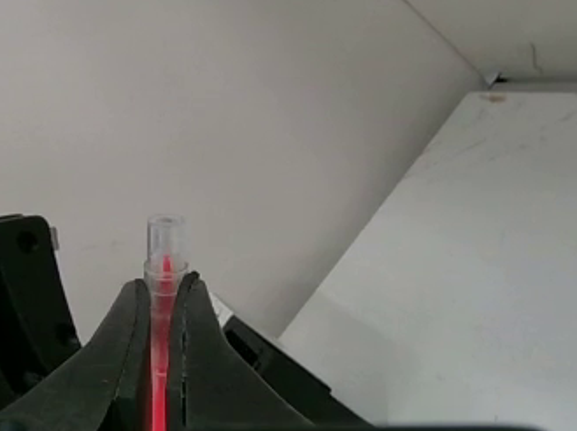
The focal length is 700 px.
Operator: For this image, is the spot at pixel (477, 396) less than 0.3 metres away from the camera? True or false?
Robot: false
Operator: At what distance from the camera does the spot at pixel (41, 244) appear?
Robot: Approximately 0.218 metres.
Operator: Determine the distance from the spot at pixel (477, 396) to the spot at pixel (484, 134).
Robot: 0.316 metres
